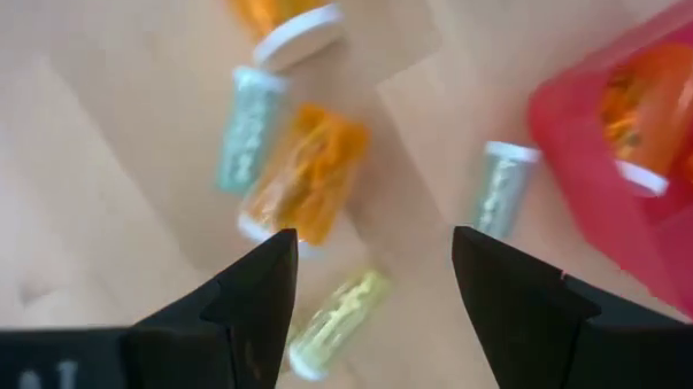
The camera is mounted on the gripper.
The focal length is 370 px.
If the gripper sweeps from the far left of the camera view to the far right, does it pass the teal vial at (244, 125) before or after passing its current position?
before
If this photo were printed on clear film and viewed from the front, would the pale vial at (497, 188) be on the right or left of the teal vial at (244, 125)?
right
